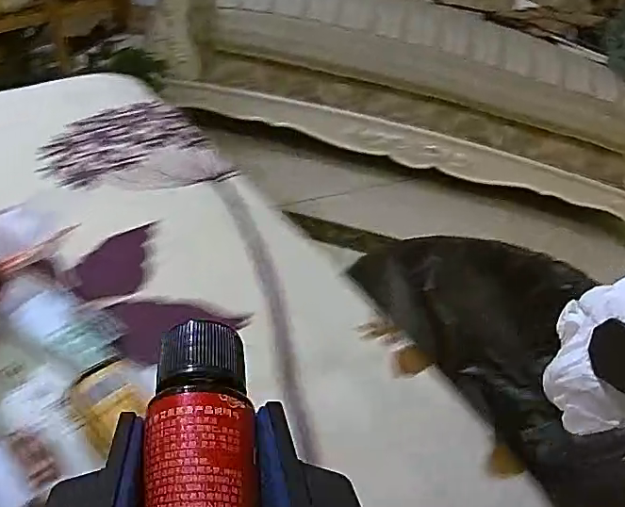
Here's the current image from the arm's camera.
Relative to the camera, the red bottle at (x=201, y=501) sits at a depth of 9.0 centimetres.
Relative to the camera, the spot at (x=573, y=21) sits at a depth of 158.1 centimetres.
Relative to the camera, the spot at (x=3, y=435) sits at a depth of 16.4 centimetres.
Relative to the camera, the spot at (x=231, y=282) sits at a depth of 25.5 centimetres.
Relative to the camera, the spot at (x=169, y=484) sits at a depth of 9.2 centimetres.
